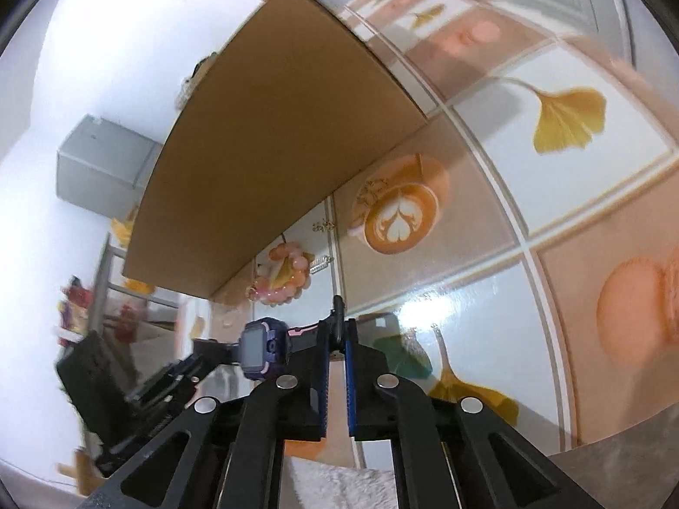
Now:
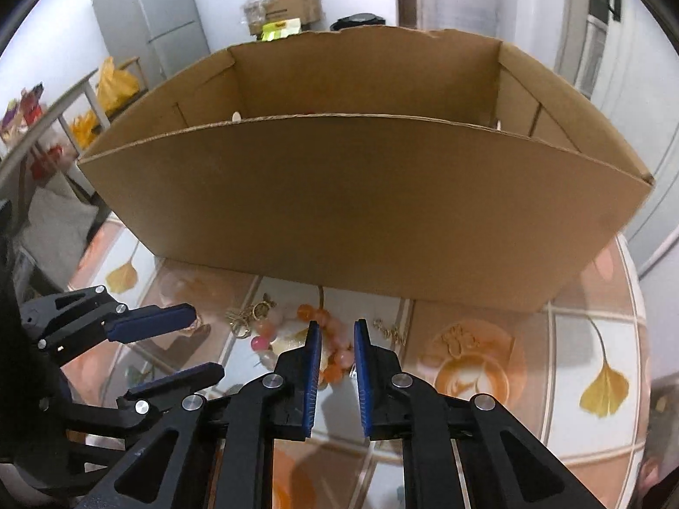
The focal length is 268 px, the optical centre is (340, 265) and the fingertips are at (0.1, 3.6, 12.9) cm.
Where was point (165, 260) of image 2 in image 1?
[212, 296]
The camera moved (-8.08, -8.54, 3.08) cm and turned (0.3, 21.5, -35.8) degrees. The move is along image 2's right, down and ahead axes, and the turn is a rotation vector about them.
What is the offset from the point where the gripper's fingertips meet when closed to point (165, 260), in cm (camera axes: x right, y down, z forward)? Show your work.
In image 1: (212, 296)
Lens distortion: too large to triangulate
Estimated depth ≈ 16.4 cm
Right of the camera ≈ -12.7 cm
Down from the camera ≈ -0.3 cm
Offset = (right, down, depth) - fingertips = (-12.7, -0.3, 16.4) - (0.1, 3.6, 12.9) = (-12.8, -3.9, 3.5) cm
Would closing now pinch that exact spot? no
